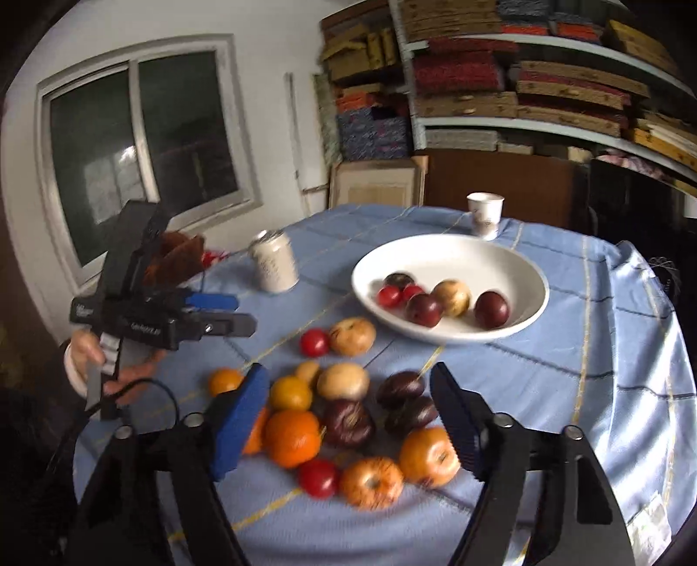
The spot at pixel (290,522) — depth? About 5.1 inches from the camera.
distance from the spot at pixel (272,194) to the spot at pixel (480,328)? Roughly 59.1 inches in a straight line.
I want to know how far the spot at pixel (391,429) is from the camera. It's about 6.8 inches away.
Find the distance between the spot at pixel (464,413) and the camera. Its depth is about 3.1 inches.
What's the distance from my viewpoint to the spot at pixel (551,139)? It's roughly 33.5 inches from the lens.
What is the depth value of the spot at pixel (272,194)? About 58.1 inches.
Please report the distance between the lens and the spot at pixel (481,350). Close to 9.8 inches.
